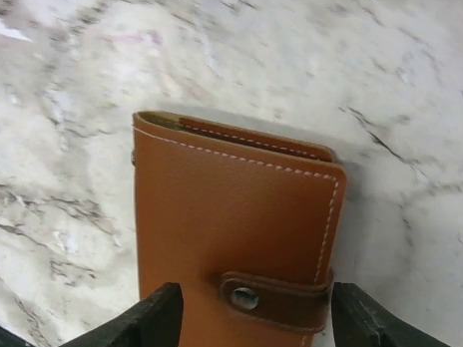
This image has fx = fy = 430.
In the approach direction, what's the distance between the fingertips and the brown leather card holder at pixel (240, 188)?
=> 2.2 cm
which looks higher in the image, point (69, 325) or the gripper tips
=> the gripper tips
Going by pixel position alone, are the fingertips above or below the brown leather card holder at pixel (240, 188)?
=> below
